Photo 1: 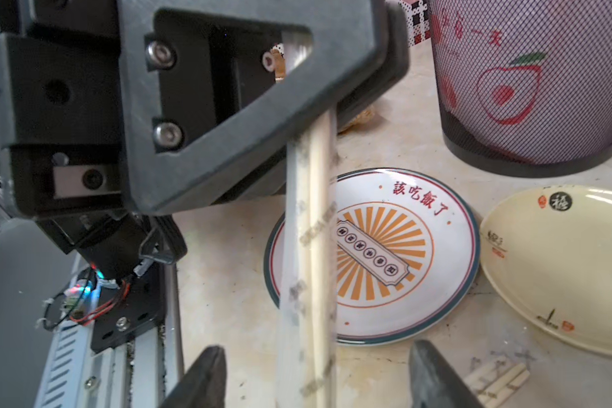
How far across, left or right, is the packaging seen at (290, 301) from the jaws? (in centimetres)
I'd say 0.7 centimeters to the left.
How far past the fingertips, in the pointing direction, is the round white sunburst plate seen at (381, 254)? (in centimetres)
19.7 centimeters forward.
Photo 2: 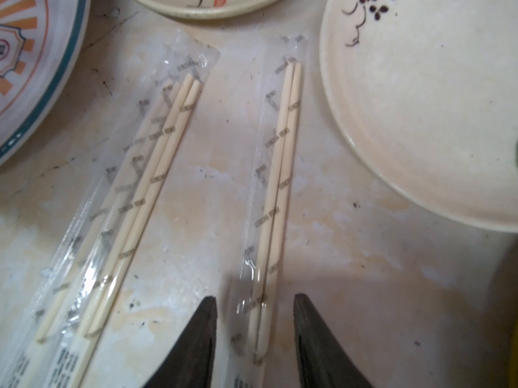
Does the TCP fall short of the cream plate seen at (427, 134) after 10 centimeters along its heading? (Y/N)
N
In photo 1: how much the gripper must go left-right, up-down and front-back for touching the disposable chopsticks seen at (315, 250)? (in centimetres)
Move 0.0 centimeters to the left, 3.6 centimeters up and 0.5 centimeters forward.
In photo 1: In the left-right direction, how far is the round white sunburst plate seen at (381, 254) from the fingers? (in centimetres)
6.3 centimeters to the right.
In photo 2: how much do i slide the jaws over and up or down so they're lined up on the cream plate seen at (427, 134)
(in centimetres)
8.9 centimeters to the right and 6.2 centimeters up.
